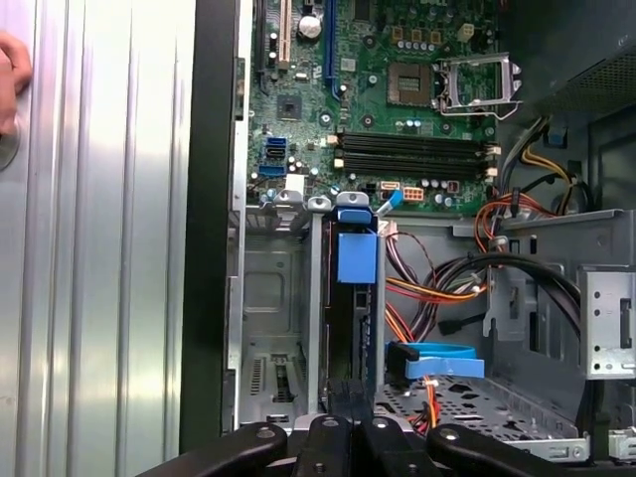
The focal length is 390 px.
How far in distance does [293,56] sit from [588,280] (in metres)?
0.289

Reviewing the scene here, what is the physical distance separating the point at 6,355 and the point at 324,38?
0.391 meters

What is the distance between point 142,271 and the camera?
1.139ft

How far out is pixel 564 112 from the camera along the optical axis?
1.164 feet

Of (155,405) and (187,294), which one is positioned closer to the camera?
(187,294)

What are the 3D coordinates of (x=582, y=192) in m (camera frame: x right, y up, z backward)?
(0.263, 0.051, -0.387)

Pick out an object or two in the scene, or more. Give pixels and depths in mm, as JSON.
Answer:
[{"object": "disk", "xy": [343, 329], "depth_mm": 210}]

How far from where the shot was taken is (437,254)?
373mm

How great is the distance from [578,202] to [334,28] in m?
0.289

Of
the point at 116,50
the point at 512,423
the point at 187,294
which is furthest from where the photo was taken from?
the point at 116,50

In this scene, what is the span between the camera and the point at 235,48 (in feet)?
0.623

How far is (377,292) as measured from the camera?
0.713 ft

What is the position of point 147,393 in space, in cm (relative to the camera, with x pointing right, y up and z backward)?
(-15.0, -13.1, -34.4)

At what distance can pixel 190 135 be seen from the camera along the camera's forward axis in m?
0.184

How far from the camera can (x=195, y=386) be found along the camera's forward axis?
0.590 feet

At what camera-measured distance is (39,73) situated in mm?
341

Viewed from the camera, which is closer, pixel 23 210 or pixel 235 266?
pixel 235 266

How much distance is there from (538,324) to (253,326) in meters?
0.265
